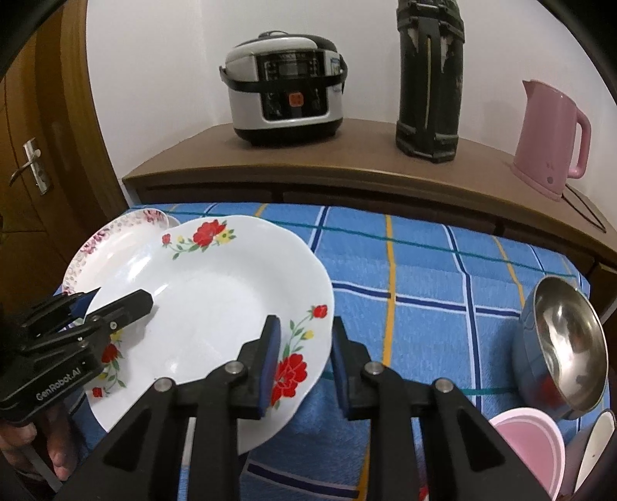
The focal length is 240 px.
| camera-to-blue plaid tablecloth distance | 0.182m |
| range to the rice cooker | 0.281m |
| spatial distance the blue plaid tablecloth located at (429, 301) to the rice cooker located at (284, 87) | 0.342m |
